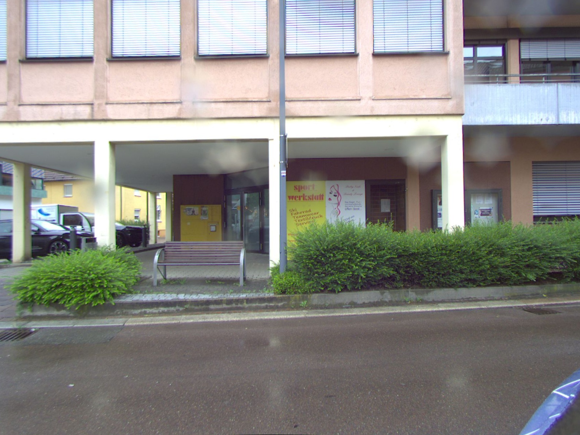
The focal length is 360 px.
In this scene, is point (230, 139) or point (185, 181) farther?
point (185, 181)

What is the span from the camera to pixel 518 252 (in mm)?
7204

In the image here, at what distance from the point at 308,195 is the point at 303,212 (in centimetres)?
50

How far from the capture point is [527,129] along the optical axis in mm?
10260

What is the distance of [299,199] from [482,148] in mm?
5551

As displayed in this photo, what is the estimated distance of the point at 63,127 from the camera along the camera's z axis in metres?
7.97

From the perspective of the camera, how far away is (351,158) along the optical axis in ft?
35.3

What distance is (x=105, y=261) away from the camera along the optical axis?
19.5ft

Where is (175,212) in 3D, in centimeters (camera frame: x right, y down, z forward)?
(-448, -20, 1389)

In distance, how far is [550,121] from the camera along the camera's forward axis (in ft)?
30.4

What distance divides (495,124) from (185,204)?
34.6 ft

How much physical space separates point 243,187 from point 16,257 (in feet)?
24.2

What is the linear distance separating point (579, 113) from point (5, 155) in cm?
1527

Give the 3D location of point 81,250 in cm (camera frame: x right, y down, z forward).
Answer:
(-367, 56, 620)

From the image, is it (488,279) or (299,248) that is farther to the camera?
(488,279)

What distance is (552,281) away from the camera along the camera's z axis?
7491mm

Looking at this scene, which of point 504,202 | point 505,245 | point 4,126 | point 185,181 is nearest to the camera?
point 505,245

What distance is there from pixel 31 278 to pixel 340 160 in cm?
805

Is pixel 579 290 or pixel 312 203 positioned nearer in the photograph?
pixel 579 290

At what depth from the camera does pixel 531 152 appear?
10.9m

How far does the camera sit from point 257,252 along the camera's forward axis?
12306 mm

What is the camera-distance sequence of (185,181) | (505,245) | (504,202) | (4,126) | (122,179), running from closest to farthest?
(505,245), (4,126), (504,202), (185,181), (122,179)

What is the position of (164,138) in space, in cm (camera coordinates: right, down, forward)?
(-286, -173, 803)
